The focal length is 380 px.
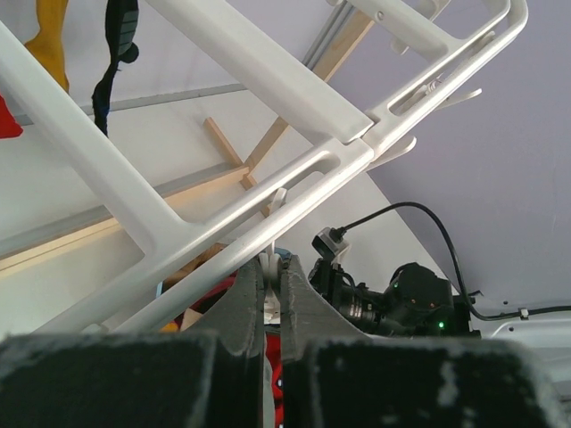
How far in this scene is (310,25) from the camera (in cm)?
92.0

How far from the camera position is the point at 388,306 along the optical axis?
1.475ft

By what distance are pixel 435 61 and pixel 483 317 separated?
1.268 ft

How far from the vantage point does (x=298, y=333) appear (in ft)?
0.24

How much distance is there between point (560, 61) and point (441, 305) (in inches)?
21.28

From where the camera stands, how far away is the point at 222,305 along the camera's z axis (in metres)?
0.09

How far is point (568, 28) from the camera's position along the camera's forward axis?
655mm

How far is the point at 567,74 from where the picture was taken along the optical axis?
0.68 metres

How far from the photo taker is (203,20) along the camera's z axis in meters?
0.18

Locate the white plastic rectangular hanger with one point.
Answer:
(255,62)

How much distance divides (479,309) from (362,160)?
0.43 meters

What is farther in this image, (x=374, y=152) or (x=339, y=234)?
(x=339, y=234)

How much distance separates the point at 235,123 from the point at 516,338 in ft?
2.14

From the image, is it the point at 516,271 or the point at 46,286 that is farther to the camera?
the point at 516,271

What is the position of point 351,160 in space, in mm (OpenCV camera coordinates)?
(26, -21, 151)

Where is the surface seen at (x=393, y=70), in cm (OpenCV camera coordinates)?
(25.3, -33.7, 90.6)

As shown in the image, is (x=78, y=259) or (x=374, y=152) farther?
(x=78, y=259)

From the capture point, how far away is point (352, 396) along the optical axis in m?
0.03
